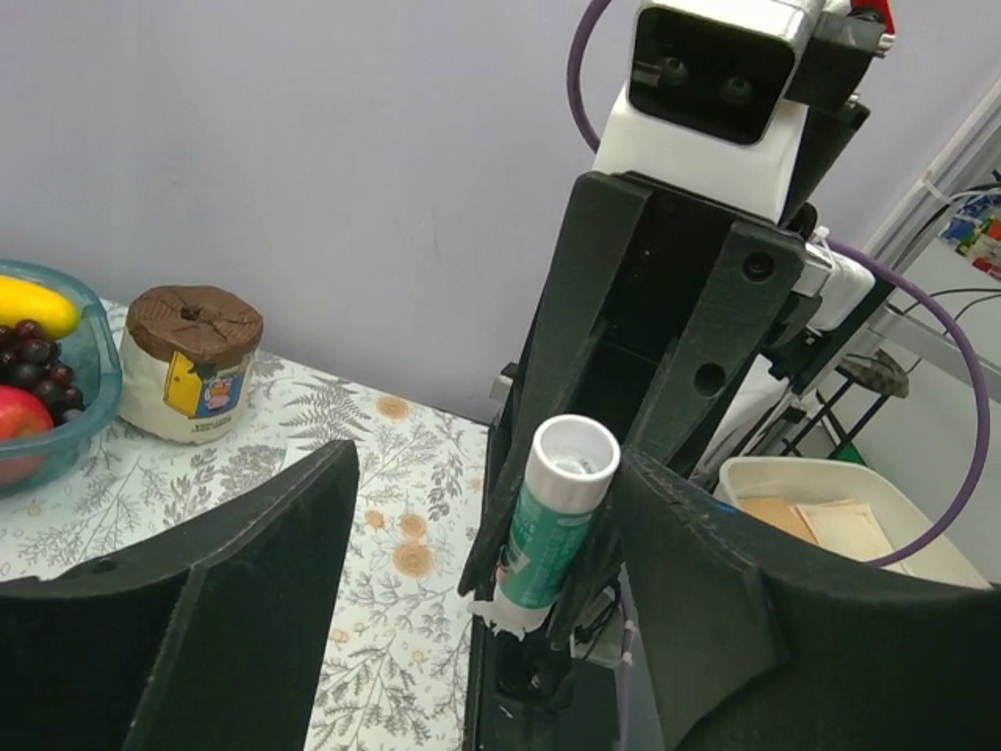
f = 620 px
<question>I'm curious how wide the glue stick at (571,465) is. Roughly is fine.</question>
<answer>The glue stick at (571,465) is roughly 18 mm across.</answer>
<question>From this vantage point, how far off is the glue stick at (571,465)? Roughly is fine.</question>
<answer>The z-distance from the camera to the glue stick at (571,465) is 139 mm.</answer>
